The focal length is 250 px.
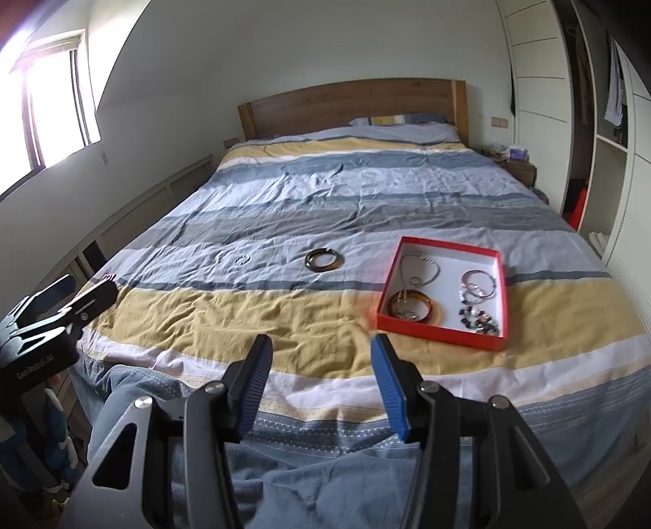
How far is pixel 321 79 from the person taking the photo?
1.52m

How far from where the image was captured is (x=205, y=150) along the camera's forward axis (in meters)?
2.00

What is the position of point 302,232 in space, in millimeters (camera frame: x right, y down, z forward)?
(-51, -108, 640)

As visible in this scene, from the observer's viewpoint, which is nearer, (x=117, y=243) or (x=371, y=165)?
(x=371, y=165)

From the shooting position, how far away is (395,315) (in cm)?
38.2

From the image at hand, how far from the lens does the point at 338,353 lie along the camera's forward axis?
34.9 centimetres

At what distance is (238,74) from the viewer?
1552 millimetres

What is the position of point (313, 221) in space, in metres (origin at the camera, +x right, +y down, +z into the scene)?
(-0.025, -0.147, 0.685)

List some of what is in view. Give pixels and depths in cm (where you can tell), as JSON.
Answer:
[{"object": "amber bangle", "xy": [410, 306]}, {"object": "dark bangle", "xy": [324, 259]}, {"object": "chain necklace", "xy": [423, 269]}, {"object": "small silver ring-like bracelet", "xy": [242, 259]}, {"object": "red tray", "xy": [389, 281], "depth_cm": 41.7}]

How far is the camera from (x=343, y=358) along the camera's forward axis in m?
0.34

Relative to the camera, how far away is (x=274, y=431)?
25.8 cm

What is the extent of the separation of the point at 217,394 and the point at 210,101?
8.301ft

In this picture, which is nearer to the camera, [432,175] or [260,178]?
[432,175]

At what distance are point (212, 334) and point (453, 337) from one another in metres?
0.38

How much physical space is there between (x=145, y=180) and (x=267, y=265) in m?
1.58

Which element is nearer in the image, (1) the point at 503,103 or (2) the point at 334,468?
(2) the point at 334,468

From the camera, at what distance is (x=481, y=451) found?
0.162 feet

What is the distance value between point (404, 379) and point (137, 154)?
78.80 inches
